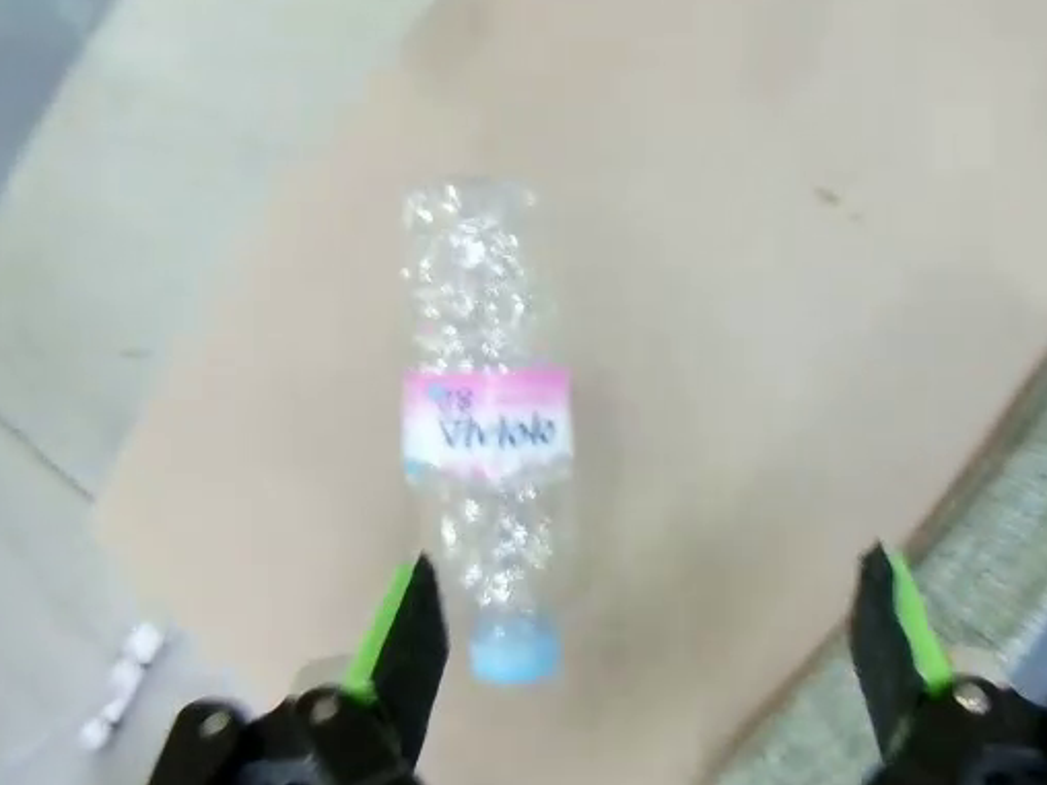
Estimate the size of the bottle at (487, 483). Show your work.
Physical size ≈ 17.5 cm
Edges: (487, 180), (487, 680)
Size in pixels = 680 − 180 = 500 px
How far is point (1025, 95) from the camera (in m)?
0.26
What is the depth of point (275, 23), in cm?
115.6
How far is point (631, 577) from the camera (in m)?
0.28
